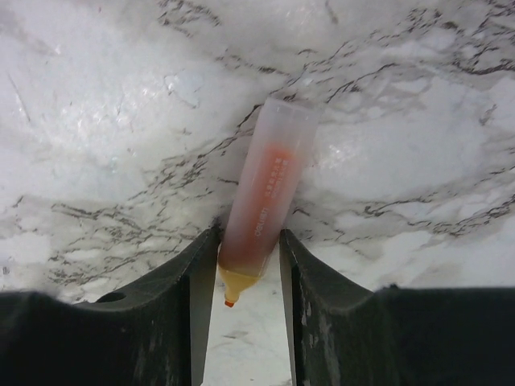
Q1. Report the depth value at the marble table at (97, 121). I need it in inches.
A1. 5.2 inches

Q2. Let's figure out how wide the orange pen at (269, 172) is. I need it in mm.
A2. 24 millimetres

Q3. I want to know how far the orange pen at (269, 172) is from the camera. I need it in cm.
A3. 12.9 centimetres

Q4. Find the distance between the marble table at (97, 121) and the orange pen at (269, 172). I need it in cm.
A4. 7.5 centimetres

